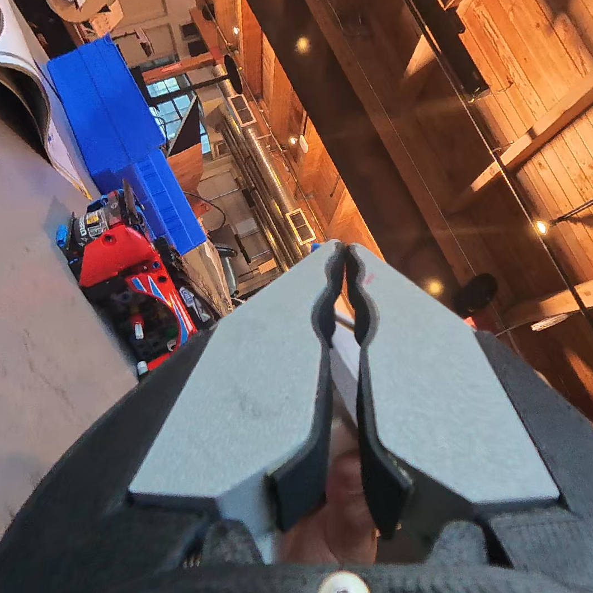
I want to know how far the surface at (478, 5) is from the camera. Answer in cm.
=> 330.9 centimeters
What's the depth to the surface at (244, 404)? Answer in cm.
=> 8.1 centimeters
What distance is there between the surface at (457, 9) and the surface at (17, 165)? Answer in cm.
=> 422.6 centimeters
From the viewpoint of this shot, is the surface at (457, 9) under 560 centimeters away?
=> Yep
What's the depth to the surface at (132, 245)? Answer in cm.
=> 29.6 centimeters
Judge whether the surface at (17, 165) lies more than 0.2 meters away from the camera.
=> Yep
